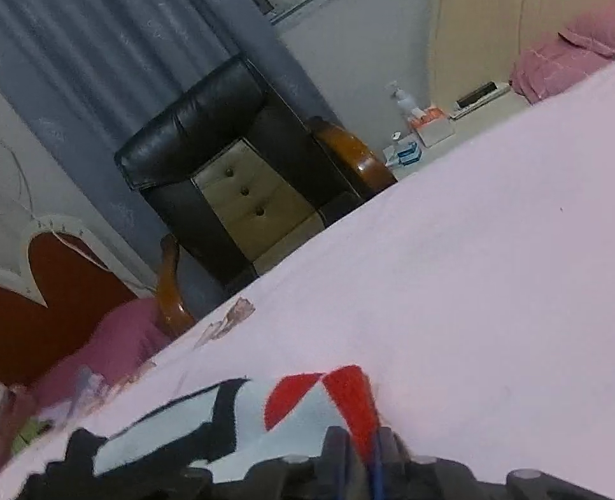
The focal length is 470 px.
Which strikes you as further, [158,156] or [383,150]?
[383,150]

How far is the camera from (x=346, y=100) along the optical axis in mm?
1403

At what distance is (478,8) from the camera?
46.91 inches

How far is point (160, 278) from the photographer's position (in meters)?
1.069

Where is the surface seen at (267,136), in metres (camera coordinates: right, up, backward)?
(-0.108, 0.296, -1.207)

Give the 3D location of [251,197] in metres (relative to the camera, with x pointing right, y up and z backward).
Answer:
(-0.145, 0.137, -1.220)

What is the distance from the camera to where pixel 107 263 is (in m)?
1.558

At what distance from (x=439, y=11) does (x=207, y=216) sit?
2.853 feet

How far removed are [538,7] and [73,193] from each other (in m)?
1.584

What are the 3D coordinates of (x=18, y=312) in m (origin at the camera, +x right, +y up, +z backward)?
(-1.158, -0.193, -1.623)

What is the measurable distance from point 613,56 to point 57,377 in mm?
2070

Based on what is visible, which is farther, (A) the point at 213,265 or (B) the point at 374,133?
(B) the point at 374,133

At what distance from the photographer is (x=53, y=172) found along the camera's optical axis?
4.808ft

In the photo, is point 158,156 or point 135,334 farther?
point 135,334

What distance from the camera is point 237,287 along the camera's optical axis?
3.904 ft

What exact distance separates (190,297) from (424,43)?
43.06 inches

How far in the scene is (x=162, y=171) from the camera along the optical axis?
3.926ft

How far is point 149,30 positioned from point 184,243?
62.1cm

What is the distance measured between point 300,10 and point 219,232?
704 millimetres

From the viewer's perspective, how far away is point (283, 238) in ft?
4.056

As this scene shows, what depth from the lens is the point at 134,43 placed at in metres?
1.226
